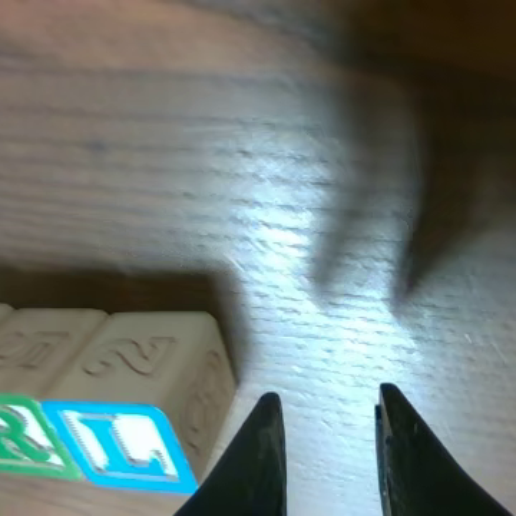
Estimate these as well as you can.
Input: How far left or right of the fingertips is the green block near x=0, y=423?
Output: left: 2.8 inches
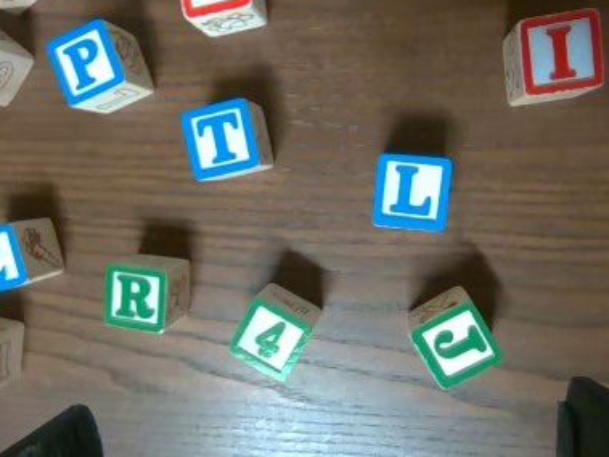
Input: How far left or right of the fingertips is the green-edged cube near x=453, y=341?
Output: right: 2.3 inches
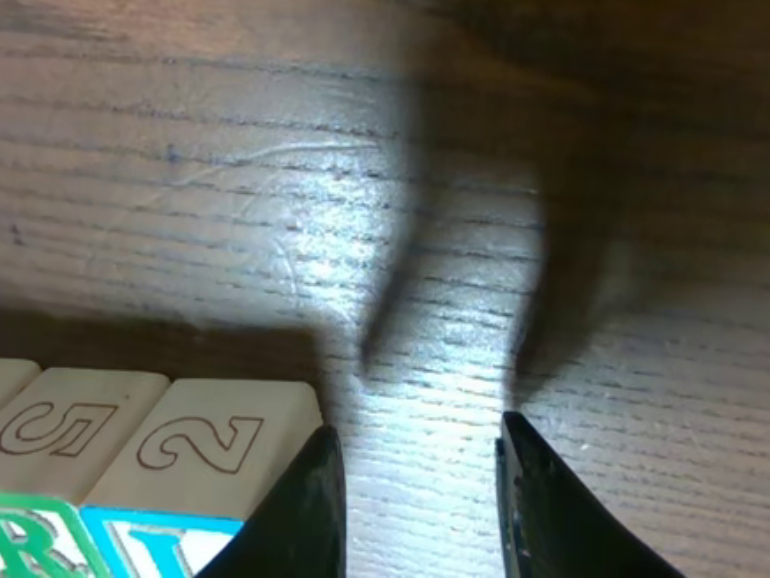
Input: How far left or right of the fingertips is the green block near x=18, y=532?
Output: left: 2.5 inches
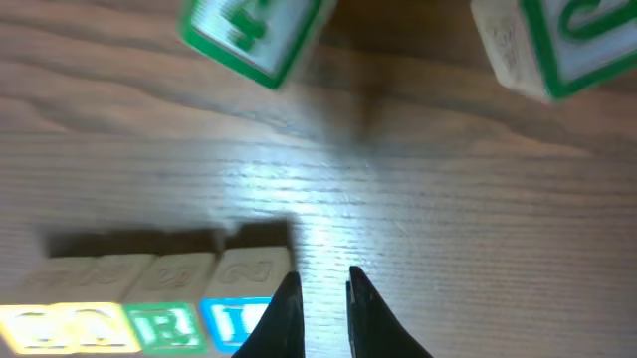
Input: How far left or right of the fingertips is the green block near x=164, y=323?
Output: left: 2.3 inches
